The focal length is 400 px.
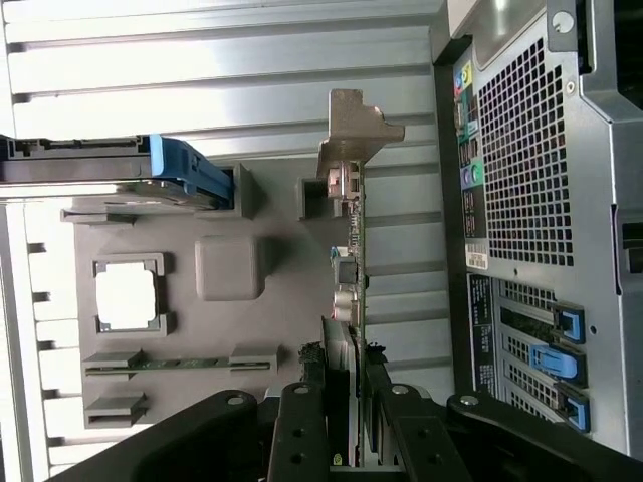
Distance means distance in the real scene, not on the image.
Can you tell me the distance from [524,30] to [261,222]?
0.210 metres

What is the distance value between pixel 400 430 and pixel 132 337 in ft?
0.882

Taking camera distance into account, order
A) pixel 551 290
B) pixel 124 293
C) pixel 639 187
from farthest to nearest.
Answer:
pixel 124 293 → pixel 551 290 → pixel 639 187

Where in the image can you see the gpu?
(350, 256)

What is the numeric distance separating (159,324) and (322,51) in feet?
0.816

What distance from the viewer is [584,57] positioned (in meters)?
0.167

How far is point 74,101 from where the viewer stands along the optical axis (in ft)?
1.039

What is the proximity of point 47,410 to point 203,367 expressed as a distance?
0.490ft

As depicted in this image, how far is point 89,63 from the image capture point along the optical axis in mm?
316

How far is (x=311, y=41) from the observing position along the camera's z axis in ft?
1.031

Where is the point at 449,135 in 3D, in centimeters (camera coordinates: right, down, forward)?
(9.8, -8.4, 29.9)

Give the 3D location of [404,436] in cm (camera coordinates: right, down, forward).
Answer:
(1.8, 4.1, 8.4)

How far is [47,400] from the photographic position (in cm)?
32.1

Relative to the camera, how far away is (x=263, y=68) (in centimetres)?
31.5

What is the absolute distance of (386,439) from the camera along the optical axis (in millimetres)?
98

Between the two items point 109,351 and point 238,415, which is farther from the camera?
point 109,351

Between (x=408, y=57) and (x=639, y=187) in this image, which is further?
(x=408, y=57)

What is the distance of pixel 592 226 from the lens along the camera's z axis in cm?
16.4
